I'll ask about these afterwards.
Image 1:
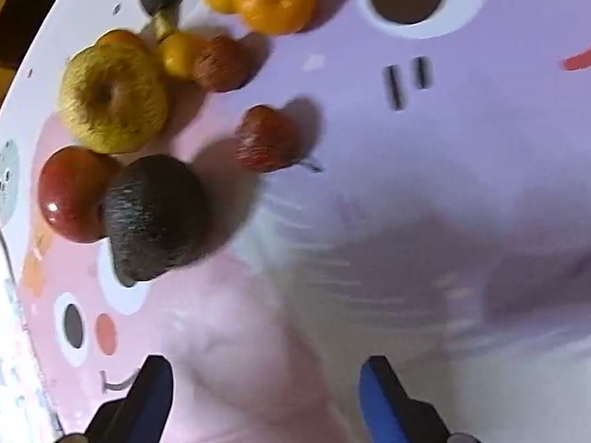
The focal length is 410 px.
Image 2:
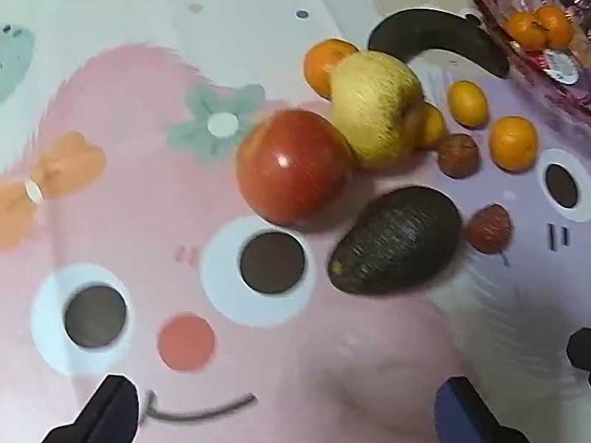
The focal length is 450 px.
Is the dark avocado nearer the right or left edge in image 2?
Right
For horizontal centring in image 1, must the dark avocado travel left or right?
Right
